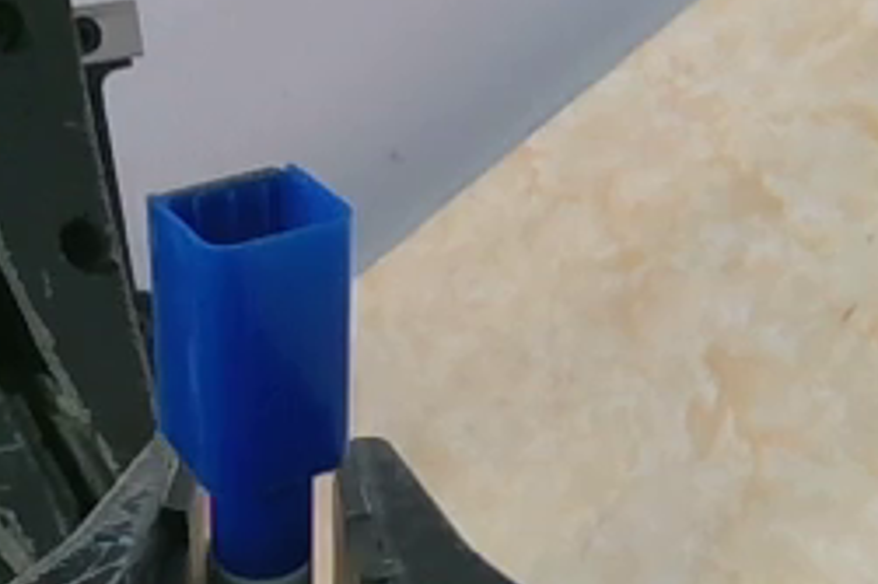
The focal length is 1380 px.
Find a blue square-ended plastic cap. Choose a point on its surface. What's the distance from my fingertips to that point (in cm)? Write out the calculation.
Where the fingertips would meet: pixel (273, 470), depth ≈ 14.9 cm
Blue square-ended plastic cap: pixel (257, 246), depth ≈ 9.9 cm
Forward = object depth − fingertip depth = 9.9 − 14.9 = -5.0 cm
Right of the fingertips ≈ 0.0 cm
Down from the fingertips ≈ -2.3 cm
Straight-line distance = √(forward² + right² + down²) = √((-5.0)² + 0.0² + (-2.3)²) = 5.5 cm
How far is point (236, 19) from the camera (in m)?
0.683
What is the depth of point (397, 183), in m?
0.758
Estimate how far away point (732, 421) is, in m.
0.507
